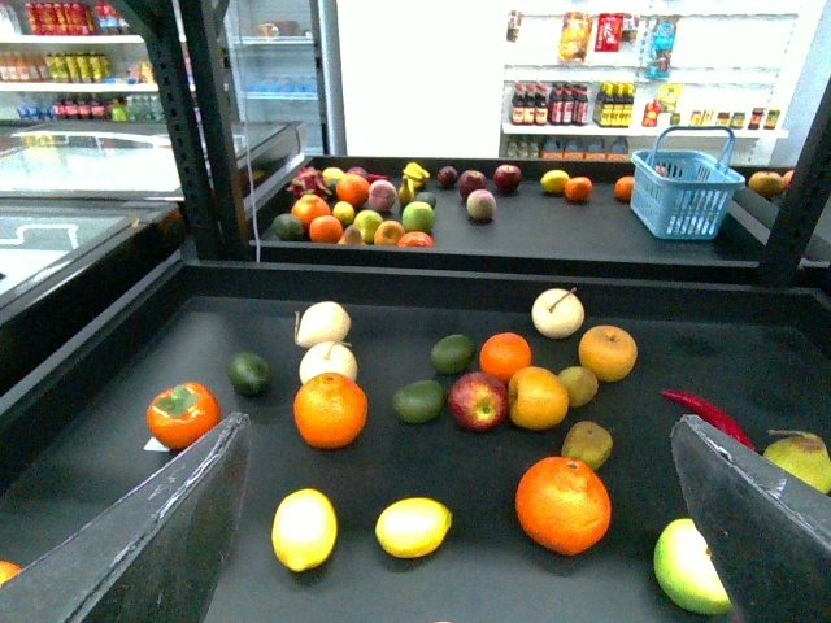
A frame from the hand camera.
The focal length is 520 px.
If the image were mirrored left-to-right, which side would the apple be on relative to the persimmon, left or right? Left
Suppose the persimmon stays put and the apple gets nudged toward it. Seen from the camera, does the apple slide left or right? Left
